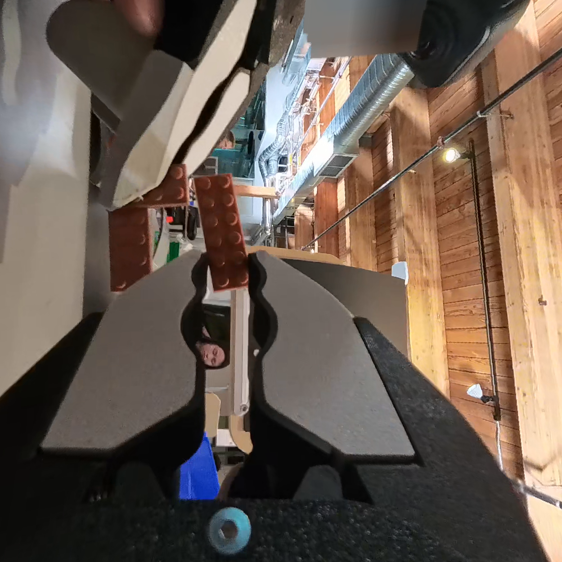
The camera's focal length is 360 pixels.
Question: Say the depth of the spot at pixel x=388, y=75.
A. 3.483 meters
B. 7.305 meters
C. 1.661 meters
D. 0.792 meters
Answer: A.

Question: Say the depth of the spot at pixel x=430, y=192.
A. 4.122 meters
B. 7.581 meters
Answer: A.

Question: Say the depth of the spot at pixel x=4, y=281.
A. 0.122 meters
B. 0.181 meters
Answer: A.

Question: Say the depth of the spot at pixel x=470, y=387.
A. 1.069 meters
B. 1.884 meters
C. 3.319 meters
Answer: C.

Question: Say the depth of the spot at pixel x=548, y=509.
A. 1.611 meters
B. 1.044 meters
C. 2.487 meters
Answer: C.

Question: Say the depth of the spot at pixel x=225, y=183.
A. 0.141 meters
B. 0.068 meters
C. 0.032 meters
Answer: A.

